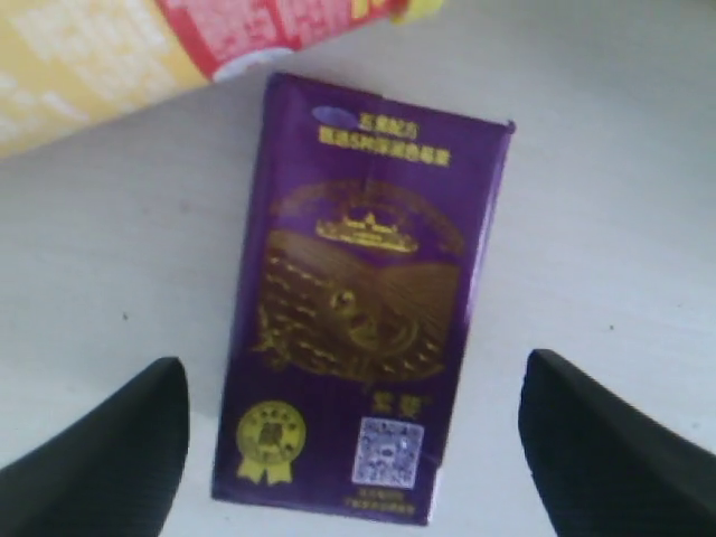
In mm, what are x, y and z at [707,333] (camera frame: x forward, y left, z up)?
(153, -97, -25)

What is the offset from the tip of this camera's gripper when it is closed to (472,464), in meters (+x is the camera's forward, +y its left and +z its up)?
(0.034, -0.033, -0.029)

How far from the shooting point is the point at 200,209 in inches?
5.39

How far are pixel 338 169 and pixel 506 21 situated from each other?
0.210ft

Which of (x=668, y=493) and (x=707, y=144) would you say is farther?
(x=707, y=144)

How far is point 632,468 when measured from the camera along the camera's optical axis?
0.075 m

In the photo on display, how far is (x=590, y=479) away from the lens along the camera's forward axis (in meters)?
0.075

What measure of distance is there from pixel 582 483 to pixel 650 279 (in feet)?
0.281

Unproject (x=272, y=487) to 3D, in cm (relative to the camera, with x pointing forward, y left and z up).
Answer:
(11.5, 1.7, -5.0)

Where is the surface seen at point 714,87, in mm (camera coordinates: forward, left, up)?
(142, -92, 40)

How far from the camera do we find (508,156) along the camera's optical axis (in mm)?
141

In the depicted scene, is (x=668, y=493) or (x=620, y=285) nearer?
(x=668, y=493)

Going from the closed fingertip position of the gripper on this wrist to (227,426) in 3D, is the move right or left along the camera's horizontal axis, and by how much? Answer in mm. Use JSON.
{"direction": "left", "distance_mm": 25}

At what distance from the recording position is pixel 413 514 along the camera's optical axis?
4.62 inches

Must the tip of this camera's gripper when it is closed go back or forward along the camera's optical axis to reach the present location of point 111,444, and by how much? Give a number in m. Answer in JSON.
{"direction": "back", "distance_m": 0.040}

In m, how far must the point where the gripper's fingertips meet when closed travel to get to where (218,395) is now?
0.041

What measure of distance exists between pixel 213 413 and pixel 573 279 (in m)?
0.100

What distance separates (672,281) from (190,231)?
0.420 ft

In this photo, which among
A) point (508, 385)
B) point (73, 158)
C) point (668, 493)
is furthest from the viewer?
point (73, 158)

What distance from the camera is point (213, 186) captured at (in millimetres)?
136

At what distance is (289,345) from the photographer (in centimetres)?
11.1

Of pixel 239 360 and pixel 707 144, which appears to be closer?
pixel 239 360

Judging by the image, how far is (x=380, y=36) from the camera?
13.4 cm

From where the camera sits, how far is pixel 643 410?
156 mm

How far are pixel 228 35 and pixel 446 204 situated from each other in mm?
51

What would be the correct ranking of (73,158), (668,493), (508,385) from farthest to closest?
(73,158)
(508,385)
(668,493)

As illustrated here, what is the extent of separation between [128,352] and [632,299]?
134 millimetres
